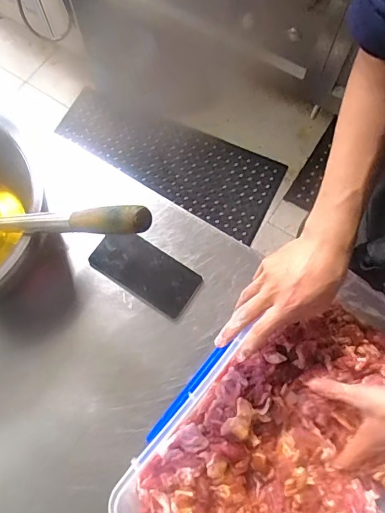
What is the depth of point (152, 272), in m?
0.623
